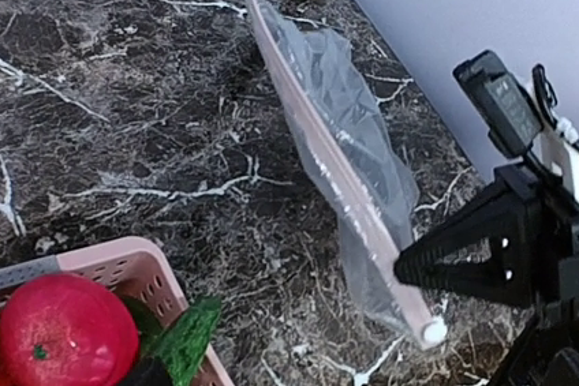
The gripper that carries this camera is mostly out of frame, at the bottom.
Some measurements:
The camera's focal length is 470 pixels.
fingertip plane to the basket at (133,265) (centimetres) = 14.5
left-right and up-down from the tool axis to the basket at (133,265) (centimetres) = 13.9 to the left / 9.3 down
